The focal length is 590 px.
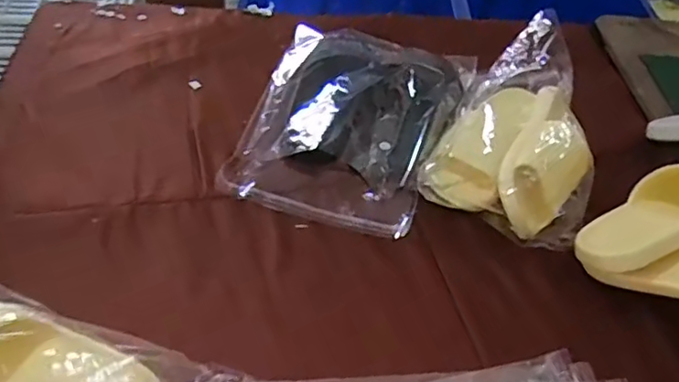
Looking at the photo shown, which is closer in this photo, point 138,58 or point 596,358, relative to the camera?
point 596,358

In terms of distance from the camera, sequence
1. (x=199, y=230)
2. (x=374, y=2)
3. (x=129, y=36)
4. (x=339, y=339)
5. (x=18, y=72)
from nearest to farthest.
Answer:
(x=339, y=339)
(x=199, y=230)
(x=18, y=72)
(x=129, y=36)
(x=374, y=2)

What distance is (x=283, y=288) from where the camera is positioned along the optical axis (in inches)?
25.15

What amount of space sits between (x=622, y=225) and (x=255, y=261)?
0.413 meters

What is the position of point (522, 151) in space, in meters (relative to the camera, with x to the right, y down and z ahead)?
(0.216, -0.047, 0.703)

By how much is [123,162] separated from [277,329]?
12.56 inches

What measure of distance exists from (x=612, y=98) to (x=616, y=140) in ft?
0.247

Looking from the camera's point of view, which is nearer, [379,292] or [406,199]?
[379,292]

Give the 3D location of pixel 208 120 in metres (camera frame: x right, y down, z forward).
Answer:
(-0.182, -0.098, 0.823)

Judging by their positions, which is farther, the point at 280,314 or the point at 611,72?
the point at 611,72

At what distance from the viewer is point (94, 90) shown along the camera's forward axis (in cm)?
85.1

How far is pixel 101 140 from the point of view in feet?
2.590

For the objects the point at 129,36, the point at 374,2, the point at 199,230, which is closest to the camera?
the point at 199,230

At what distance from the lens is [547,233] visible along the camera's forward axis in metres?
0.706

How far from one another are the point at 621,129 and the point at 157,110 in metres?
0.713

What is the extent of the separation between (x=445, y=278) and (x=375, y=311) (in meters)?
0.099

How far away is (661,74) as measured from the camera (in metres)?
1.165

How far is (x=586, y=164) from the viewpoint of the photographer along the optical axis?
711mm

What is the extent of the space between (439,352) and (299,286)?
0.531 ft

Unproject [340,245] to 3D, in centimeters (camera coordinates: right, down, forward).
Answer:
(0.2, 6.2, 67.9)

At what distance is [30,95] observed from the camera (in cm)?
82.2

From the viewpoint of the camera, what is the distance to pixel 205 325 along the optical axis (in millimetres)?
597

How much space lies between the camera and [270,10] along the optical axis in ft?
3.358
